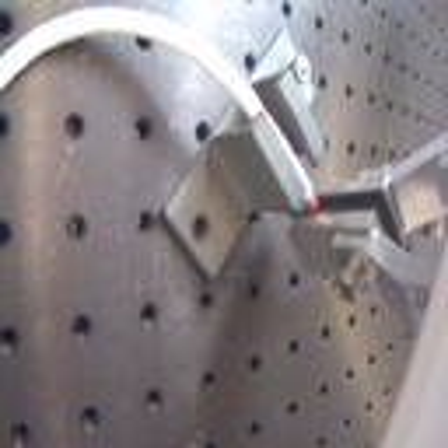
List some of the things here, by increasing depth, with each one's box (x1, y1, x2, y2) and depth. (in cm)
white cable: [0, 7, 315, 200], 9.8 cm
metal angle bracket: [164, 32, 326, 276], 13.0 cm

